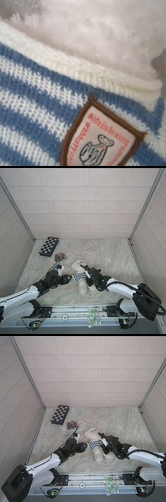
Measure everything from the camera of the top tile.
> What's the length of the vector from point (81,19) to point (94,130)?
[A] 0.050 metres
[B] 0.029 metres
A
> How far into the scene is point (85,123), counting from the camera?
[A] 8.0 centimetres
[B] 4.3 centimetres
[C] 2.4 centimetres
A
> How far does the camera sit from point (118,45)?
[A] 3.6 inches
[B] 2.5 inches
A
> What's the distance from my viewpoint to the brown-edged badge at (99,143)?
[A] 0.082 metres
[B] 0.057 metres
A
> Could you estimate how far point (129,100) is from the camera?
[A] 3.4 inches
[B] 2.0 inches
A
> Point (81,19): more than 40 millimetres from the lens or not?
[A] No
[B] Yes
B
